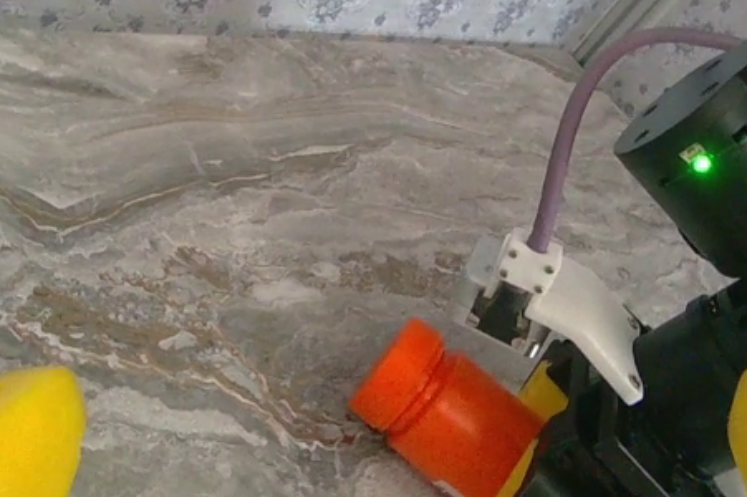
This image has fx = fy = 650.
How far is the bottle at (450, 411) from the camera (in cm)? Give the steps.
Real size ≈ 5.1 cm
Opposite edges: (409, 463), (483, 371)
Apparent size = √((483 − 409)² + (463 − 371)²) = 118 px
Depth = focal length × real size / apparent size = 650 × 5.1 / 118 = 28.1 cm
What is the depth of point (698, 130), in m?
0.205
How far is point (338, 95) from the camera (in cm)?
47.6
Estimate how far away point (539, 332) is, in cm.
25.0
